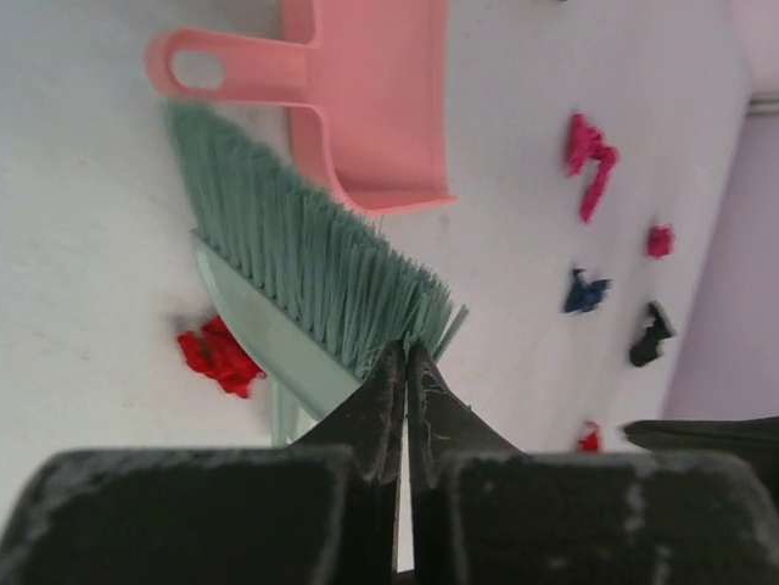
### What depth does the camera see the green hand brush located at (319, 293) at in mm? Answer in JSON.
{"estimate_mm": 156}

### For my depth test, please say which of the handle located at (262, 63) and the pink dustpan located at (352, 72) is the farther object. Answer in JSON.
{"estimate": "pink dustpan"}

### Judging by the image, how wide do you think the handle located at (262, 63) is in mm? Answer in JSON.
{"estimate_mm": 25}

